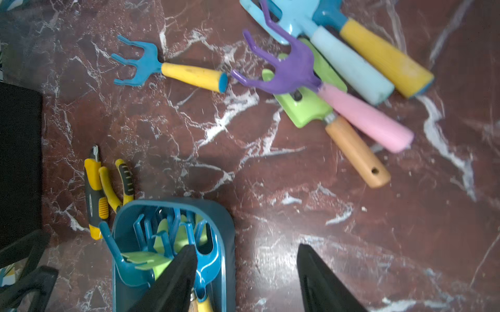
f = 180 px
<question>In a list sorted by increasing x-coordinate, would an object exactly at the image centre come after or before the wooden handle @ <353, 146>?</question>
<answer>before</answer>
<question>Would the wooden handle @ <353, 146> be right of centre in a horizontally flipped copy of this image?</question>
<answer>no</answer>
